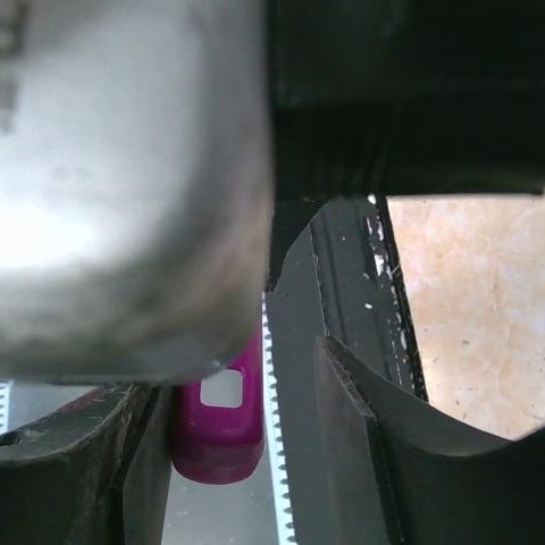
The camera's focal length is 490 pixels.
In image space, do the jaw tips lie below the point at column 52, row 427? No.
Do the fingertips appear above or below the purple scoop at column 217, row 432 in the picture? Above.
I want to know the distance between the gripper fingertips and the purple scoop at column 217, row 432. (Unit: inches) 1.5 in.
